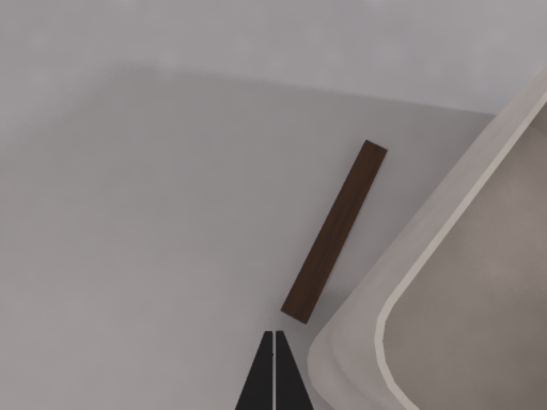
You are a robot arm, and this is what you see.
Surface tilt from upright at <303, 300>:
90 deg
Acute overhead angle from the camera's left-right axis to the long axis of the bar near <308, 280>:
63 deg
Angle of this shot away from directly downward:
24 deg
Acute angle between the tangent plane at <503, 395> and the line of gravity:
90 deg
